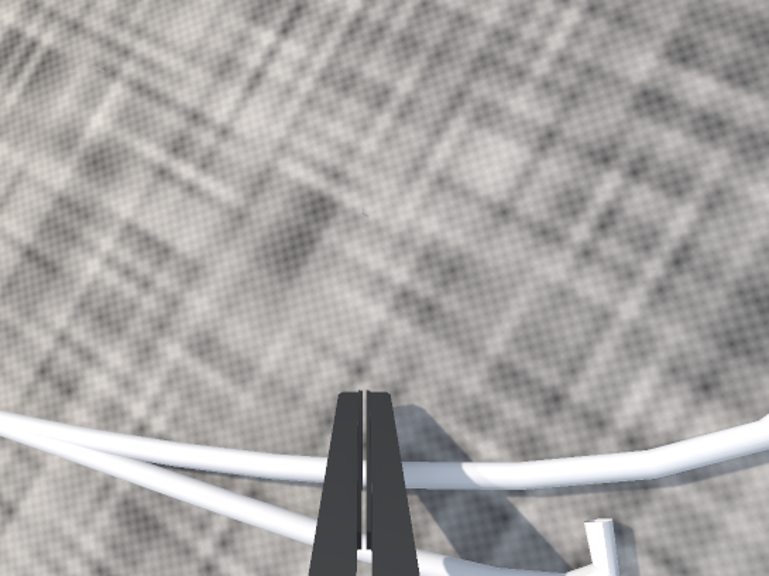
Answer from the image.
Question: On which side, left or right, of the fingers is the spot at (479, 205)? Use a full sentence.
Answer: For alignment with the spot at (479, 205), the direction of travel is right.

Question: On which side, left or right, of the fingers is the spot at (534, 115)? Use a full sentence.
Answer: For alignment with the spot at (534, 115), the direction of travel is right.

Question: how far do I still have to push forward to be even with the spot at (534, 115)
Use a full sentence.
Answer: The axial distance from the jaws to the spot at (534, 115) is 0.036 meters.

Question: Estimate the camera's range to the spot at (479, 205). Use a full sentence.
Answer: The distance from the camera to the spot at (479, 205) is 0.129 meters.

